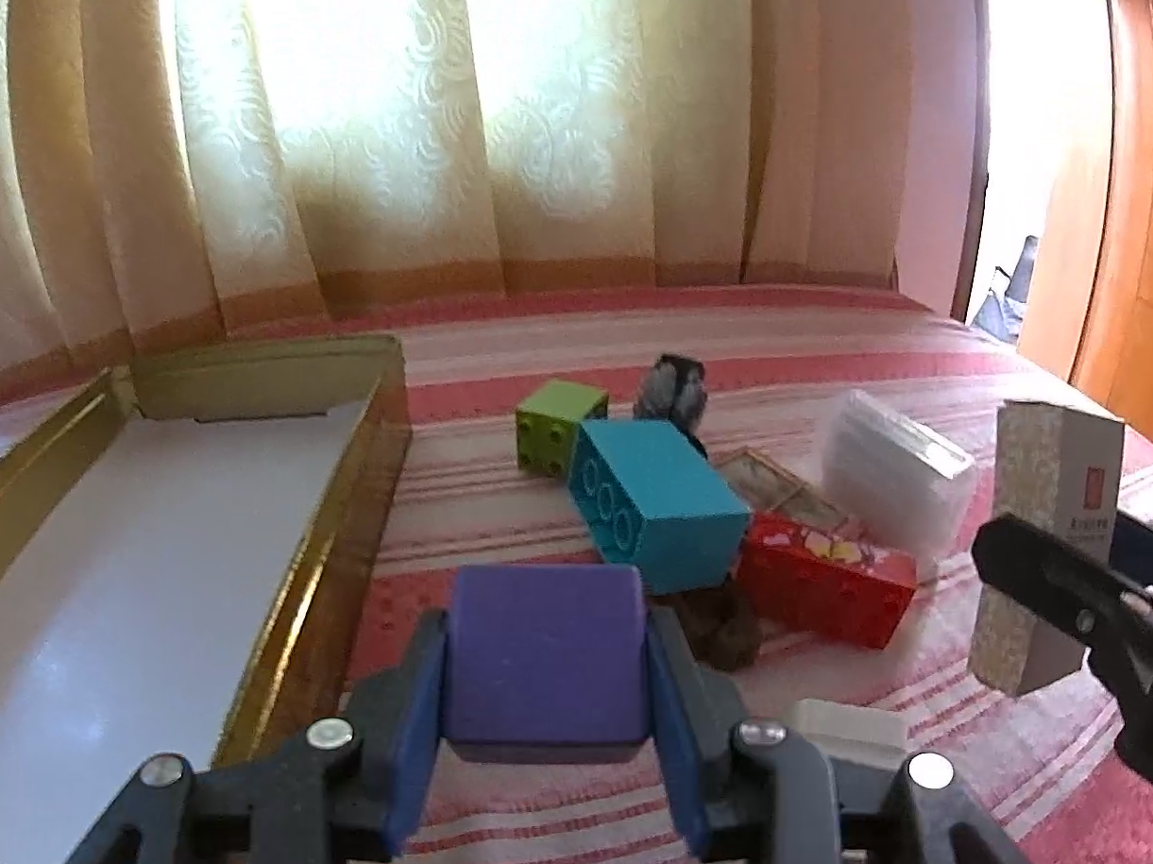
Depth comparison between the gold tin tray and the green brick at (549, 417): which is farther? green brick
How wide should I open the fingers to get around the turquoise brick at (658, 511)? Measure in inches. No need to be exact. 2
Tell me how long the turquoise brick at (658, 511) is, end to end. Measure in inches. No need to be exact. 3
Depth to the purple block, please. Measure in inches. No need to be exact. 4
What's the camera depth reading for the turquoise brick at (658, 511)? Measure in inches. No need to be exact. 7
